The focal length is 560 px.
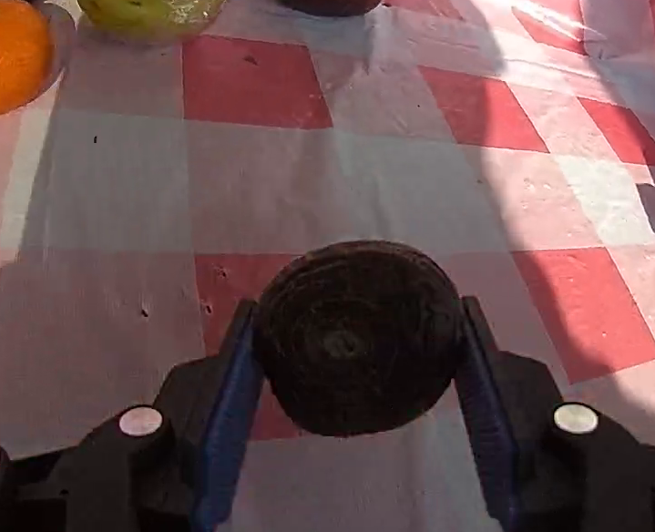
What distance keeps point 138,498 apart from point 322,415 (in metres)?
0.048

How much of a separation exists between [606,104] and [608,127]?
0.099 ft

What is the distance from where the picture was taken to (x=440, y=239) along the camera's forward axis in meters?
0.193

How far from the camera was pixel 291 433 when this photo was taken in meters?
0.136

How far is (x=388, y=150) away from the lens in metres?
0.212

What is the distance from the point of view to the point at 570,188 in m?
0.239

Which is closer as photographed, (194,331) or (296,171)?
(194,331)

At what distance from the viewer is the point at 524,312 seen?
185mm

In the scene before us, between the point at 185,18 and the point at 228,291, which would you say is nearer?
the point at 228,291

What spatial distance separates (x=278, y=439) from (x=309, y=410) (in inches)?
1.16

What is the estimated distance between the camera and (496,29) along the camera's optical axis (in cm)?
31.7

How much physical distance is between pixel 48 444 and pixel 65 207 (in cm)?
6.9

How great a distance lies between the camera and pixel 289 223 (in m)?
0.175

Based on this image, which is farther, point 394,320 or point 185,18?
point 185,18

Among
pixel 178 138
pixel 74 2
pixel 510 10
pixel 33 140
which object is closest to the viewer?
pixel 33 140

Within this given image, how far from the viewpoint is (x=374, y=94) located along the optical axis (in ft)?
0.759

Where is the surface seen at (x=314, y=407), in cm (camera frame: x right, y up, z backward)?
(-0.3, -2.8, -10.9)

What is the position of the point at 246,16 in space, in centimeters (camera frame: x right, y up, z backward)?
(-3.8, 11.2, -23.6)

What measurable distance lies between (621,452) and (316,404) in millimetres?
58

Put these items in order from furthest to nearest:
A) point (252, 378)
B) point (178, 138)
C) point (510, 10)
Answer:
point (510, 10)
point (178, 138)
point (252, 378)

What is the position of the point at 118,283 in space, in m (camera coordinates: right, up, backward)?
(-0.056, -0.006, -0.144)

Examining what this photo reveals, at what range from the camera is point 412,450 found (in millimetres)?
143

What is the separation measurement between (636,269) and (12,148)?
0.810 feet
